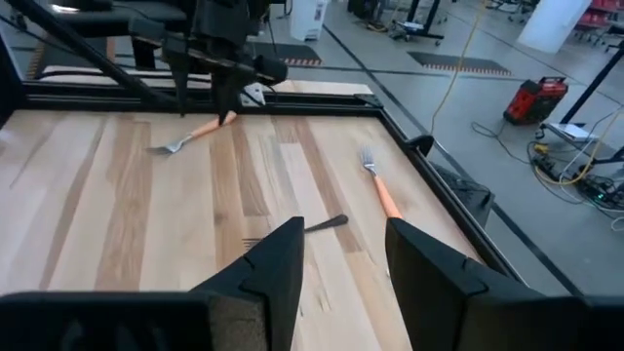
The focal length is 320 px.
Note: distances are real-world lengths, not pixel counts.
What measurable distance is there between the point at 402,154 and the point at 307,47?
3.185 metres

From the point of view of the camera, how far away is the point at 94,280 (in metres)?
0.359

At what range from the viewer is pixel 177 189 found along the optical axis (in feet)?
1.592

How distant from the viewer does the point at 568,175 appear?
8.088 feet

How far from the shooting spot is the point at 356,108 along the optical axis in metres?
0.768

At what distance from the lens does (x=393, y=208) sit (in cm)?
53.4

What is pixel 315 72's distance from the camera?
3081 mm

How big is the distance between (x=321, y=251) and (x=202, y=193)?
0.669 ft

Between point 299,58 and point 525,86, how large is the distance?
2.138m

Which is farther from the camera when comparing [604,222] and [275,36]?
[275,36]

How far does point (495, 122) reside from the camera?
2.991m

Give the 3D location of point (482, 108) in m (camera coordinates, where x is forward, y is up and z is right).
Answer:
(3.179, 0.690, 1.676)

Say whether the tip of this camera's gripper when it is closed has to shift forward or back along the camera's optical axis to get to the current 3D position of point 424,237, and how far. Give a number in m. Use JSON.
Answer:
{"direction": "back", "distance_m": 0.021}

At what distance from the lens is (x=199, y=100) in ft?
2.137

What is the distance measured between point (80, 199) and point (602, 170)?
340.3 cm

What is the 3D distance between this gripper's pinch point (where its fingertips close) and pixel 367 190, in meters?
0.467

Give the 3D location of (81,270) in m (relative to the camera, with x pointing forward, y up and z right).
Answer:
(0.364, -0.109, -0.273)

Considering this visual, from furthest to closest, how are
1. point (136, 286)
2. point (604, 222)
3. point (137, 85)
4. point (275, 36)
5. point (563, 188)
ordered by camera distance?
point (275, 36)
point (563, 188)
point (604, 222)
point (137, 85)
point (136, 286)

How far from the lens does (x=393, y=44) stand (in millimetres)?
4087

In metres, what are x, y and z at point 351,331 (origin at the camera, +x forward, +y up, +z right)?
(0.372, -0.182, 0.042)

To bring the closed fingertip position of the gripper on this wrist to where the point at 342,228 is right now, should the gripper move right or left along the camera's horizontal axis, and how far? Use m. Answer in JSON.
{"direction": "right", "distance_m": 0.031}

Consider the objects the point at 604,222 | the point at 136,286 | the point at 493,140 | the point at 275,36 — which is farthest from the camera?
the point at 275,36

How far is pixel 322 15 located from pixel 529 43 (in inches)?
128.08

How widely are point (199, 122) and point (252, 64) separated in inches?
10.76

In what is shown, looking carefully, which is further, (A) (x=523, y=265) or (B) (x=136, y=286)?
(A) (x=523, y=265)

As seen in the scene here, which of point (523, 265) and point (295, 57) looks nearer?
point (523, 265)

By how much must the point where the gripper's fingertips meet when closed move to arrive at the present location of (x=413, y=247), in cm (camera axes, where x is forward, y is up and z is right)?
(-2.8, 0.0, 1.5)
